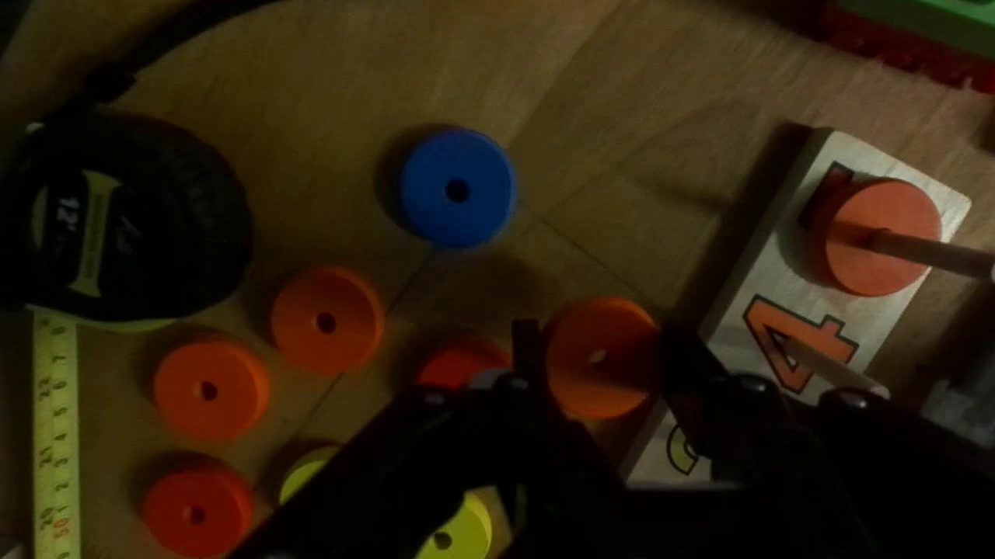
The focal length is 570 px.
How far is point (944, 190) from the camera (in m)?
0.19
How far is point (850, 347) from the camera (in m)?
0.20
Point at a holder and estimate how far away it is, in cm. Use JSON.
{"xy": [776, 272], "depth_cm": 19.2}
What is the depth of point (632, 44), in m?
0.18
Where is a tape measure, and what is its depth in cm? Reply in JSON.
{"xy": [179, 210], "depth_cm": 15.9}
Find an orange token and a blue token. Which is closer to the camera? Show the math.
Orange token: at (595, 383), depth ≈ 16.3 cm
Blue token: at (458, 217), depth ≈ 18.5 cm
Depths: 16.3 < 18.5
Answer: orange token
